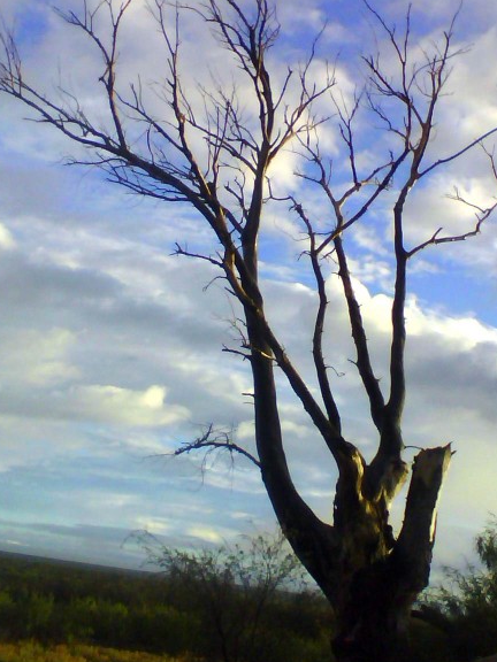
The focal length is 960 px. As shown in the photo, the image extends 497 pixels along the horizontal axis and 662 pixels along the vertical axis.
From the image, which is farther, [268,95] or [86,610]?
[86,610]

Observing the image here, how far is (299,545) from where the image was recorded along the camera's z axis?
14752mm

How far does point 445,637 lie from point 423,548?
6.56 ft

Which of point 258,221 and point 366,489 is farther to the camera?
point 258,221

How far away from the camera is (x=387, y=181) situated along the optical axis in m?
17.9

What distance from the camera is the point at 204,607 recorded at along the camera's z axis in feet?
52.3

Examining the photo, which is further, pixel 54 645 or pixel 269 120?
pixel 54 645

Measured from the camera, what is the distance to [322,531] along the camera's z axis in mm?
14620

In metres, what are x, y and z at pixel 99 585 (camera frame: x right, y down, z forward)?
(-5.76, 9.85, 37.74)

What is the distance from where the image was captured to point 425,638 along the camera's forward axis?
15486 mm

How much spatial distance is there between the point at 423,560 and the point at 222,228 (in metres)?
6.36

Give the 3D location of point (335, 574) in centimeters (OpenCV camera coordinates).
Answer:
(128, 357, 1427)

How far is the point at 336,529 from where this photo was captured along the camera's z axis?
14521 millimetres

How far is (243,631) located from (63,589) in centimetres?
2282

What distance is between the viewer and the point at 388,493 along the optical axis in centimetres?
1516

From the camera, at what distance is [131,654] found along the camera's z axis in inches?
975

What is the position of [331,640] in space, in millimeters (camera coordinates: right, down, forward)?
(1190, 4408, 13867)

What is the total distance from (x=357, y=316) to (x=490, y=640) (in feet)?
18.5

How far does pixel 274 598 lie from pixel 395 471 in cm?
310

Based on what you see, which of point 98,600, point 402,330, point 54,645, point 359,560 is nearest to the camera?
point 359,560

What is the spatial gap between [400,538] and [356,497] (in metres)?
0.90

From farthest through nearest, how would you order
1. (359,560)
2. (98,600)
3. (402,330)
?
1. (98,600)
2. (402,330)
3. (359,560)

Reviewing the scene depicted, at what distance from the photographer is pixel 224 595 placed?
15.9m
